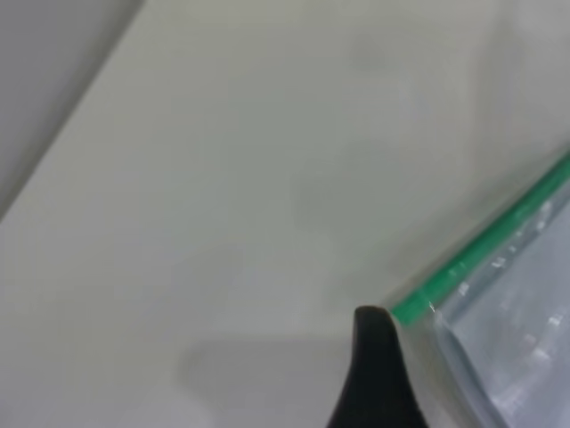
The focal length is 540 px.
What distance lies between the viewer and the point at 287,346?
0.288 m

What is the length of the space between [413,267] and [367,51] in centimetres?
13.6

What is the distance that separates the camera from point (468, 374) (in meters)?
0.285

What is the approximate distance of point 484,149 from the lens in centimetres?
31.9

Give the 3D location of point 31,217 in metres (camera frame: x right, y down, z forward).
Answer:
(-0.143, -0.002, 0.305)

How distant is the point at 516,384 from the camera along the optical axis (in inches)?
11.10

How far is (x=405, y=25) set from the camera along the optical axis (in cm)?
34.0

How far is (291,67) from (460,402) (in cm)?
21.1

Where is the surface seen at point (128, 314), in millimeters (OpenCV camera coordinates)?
(-86, 50, 291)

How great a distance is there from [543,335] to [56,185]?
27.6 cm

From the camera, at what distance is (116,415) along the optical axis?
0.277 meters

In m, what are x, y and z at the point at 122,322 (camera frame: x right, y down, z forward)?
(-0.089, 0.054, 0.290)

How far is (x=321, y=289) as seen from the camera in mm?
296

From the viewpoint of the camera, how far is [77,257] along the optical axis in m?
0.299

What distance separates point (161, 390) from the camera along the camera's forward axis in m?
0.281

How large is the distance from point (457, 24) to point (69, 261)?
0.269 metres

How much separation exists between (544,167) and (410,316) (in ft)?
0.388

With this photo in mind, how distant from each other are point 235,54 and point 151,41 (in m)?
0.052
